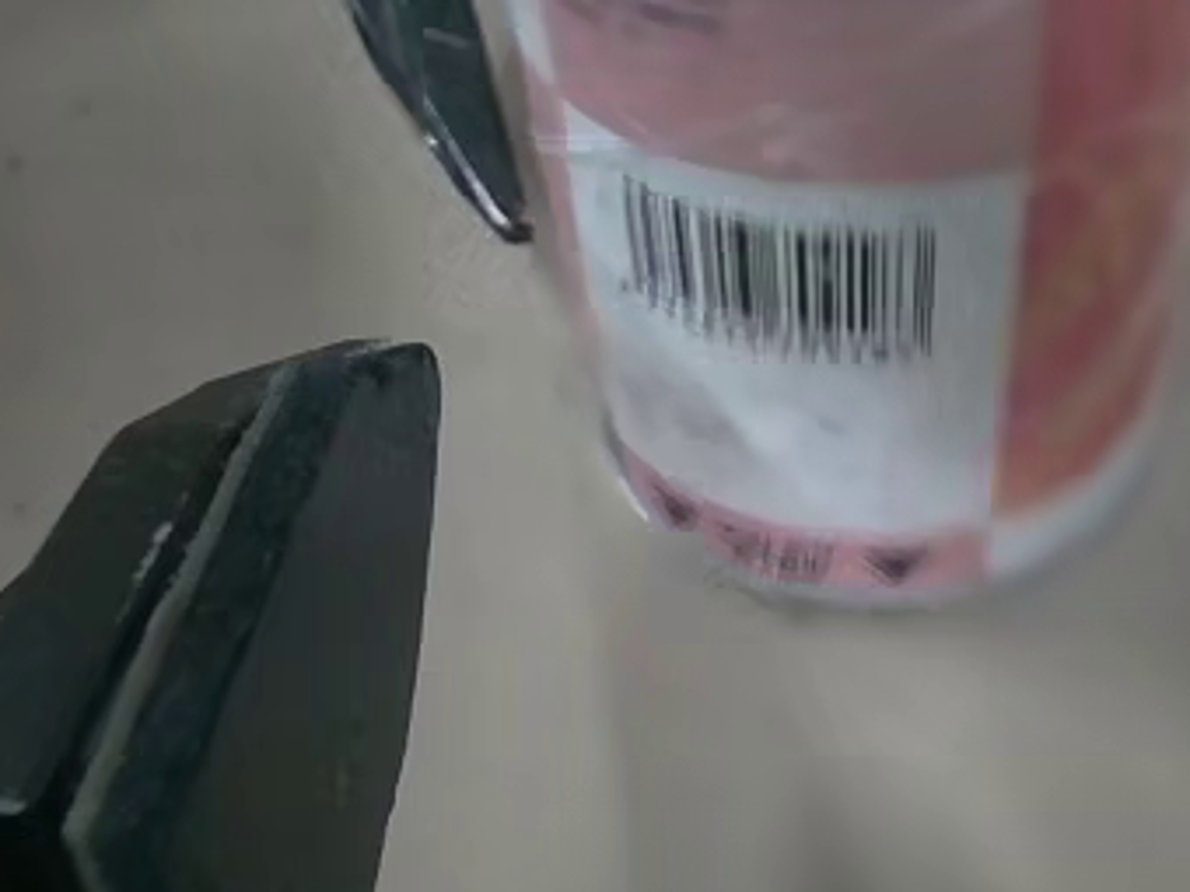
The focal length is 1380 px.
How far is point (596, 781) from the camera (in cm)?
11.6
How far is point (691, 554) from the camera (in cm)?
13.2
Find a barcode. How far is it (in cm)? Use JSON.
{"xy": [785, 288], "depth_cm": 10.6}
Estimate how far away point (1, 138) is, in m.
0.186
